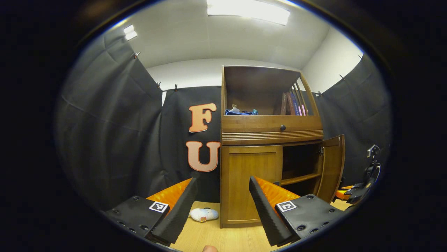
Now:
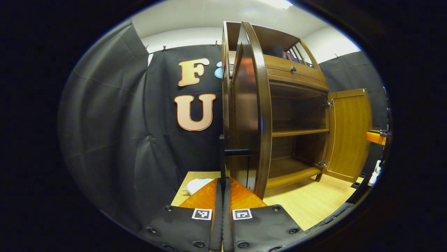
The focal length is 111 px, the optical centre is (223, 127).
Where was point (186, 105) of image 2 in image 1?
[195, 150]
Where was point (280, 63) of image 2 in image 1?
[270, 122]
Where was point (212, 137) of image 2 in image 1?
[217, 178]
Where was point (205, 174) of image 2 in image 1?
[207, 204]
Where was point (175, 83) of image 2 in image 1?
[186, 128]
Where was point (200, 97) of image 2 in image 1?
[208, 144]
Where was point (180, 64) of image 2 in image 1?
[190, 109]
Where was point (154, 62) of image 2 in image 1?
[167, 103]
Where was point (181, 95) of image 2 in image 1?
[191, 141]
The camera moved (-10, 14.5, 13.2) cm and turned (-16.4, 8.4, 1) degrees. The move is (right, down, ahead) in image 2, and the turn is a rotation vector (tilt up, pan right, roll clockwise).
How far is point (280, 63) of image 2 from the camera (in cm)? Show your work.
Match in image 1: (270, 122)
Lens distortion: too large to triangulate
Depth by eye ≈ 36.0 cm
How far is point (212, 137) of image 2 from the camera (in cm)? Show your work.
Match in image 1: (217, 178)
Lens distortion: too large to triangulate
Depth by eye ≈ 88.8 cm
